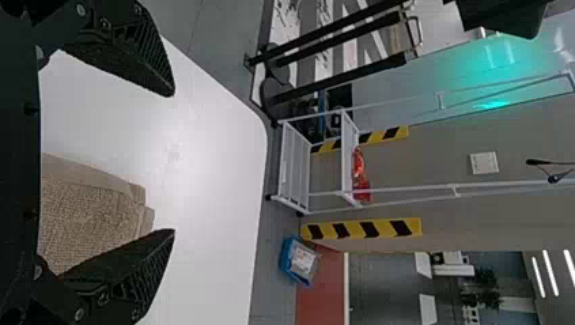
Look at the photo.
The towel at column 87, row 218 is at a depth of 0.22 m.
Point column 120, row 215 is at a depth of 0.23 m.
Point column 424, row 288 is at a depth of 6.03 m.
